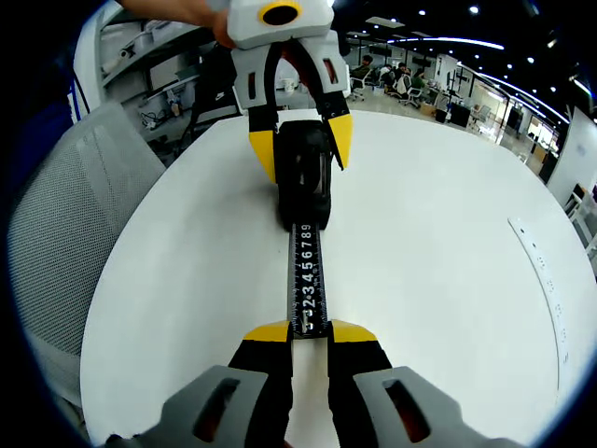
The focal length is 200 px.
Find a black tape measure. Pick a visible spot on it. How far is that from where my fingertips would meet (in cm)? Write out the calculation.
Where the fingertips would meet: at (312, 319), depth ≈ 12.5 cm
Black tape measure: at (308, 293), depth ≈ 12.6 cm
Forward = object depth - fingertip depth = 12.6 - 12.5 = 0.1 cm
Right of the fingertips ≈ -0.3 cm
Down from the fingertips ≈ -1.9 cm
Straight-line distance = √(forward² + right² + down²) = √(0.1² + (-0.3)² + (-1.9)²) = 1.9 cm
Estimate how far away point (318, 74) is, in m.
0.12
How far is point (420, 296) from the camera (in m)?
0.14
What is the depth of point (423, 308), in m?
0.13
